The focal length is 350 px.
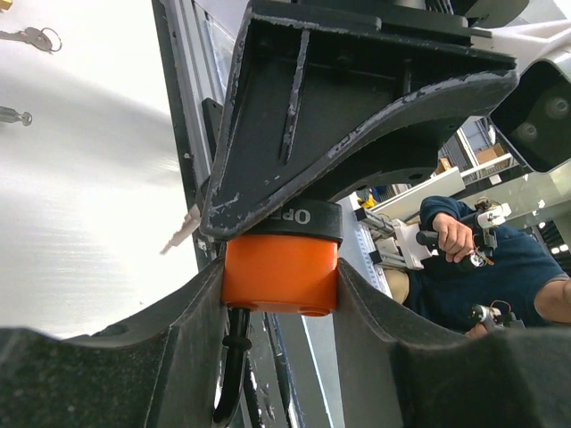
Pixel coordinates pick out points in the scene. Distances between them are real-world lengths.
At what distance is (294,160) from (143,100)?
0.298 metres

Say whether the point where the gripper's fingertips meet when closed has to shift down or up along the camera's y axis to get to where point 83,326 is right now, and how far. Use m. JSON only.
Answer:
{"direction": "down", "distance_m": 0.052}

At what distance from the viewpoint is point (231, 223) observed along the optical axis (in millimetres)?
116

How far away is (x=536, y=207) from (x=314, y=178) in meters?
3.661

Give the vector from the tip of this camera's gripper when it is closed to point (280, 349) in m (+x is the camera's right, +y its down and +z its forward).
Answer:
(-0.004, 0.129, 0.238)

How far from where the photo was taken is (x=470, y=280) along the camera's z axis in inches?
45.54

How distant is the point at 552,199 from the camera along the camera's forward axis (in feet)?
9.771

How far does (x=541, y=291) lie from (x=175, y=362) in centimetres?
126.4

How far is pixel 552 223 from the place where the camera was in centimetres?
305.1

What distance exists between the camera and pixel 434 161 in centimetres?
17.6

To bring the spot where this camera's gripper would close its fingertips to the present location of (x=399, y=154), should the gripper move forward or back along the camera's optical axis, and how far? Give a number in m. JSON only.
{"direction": "forward", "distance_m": 0.026}

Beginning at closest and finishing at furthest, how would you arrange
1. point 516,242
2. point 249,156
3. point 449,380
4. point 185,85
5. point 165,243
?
point 449,380, point 249,156, point 165,243, point 185,85, point 516,242

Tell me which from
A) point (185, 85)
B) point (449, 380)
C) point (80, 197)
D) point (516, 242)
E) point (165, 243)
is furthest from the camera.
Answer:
point (516, 242)

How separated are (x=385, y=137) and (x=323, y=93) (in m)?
0.061

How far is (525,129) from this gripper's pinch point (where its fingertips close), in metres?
0.132

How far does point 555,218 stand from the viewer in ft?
9.889

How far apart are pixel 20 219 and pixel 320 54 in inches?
8.28

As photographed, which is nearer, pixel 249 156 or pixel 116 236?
pixel 249 156

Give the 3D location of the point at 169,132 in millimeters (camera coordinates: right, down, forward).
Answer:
(-128, -93, 374)

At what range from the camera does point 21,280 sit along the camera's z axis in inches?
8.04

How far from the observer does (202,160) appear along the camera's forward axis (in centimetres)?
41.4

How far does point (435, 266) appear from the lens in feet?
3.893

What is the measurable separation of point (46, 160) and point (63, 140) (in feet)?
0.083

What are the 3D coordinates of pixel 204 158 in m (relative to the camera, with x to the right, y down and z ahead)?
(-0.099, -0.072, 0.414)

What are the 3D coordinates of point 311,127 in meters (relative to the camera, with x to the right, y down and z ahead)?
(0.009, -0.033, 0.125)

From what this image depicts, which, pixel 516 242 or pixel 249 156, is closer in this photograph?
pixel 249 156

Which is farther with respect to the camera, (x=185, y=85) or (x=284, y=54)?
(x=185, y=85)
